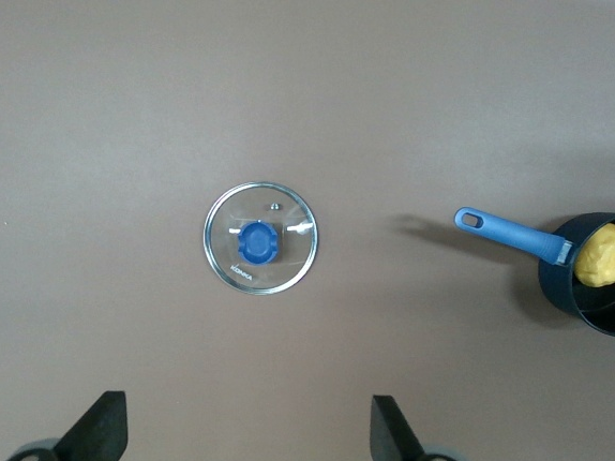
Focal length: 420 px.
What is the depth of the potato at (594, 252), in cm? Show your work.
True span ≈ 7.5 cm
Edge pixels: (594, 234), (594, 286)
Span in the image = 286 − 234 = 52 px
Depth = focal length × true span ÷ span in the image = 420 × 7.5 ÷ 52 = 60.6 cm
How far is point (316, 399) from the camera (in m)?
0.677
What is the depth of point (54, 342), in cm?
67.8
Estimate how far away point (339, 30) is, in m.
0.588
